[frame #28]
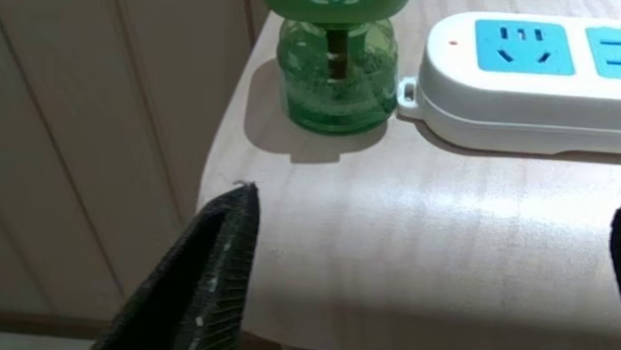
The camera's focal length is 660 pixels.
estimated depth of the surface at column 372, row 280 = 23 centimeters
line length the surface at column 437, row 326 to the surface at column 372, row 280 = 3 centimeters
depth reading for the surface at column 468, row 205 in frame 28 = 22 centimeters
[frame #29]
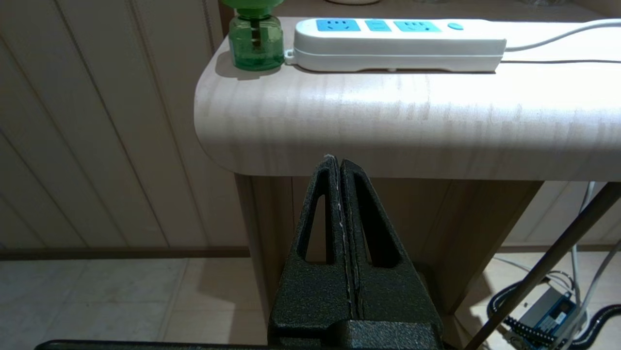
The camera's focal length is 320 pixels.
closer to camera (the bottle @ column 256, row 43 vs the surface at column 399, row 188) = the bottle @ column 256, row 43
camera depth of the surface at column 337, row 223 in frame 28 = 23 centimeters
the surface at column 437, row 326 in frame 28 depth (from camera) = 23 centimeters
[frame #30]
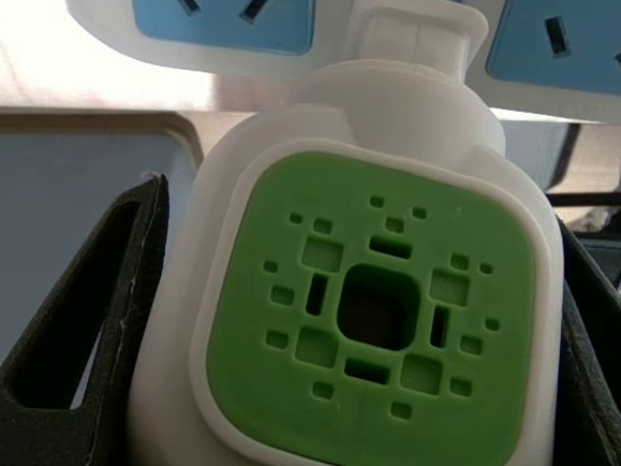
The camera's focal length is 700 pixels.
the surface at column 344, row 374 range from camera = 7 centimeters
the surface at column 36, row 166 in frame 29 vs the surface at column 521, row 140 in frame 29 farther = the surface at column 36, row 166 in frame 29
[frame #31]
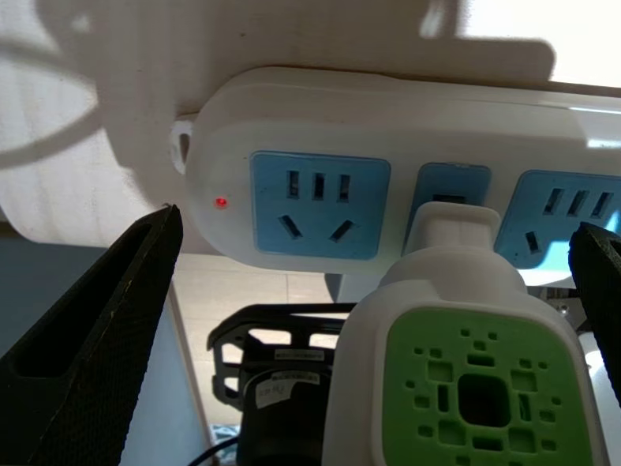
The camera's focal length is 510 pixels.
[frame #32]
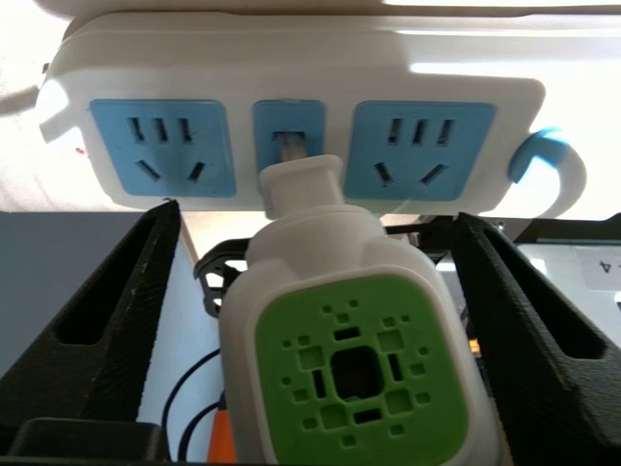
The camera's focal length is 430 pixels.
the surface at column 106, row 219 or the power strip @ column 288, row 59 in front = the power strip @ column 288, row 59
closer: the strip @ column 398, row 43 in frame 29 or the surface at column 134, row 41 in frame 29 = the strip @ column 398, row 43 in frame 29
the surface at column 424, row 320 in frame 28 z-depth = 23 centimeters
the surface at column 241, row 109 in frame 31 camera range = 13 centimeters
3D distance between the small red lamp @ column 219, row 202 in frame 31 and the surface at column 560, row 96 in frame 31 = 9 centimeters
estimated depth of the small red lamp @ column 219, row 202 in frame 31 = 13 centimeters
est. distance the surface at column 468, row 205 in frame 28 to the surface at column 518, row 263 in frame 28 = 3 centimeters
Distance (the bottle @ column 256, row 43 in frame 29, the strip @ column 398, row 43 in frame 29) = 11 centimeters
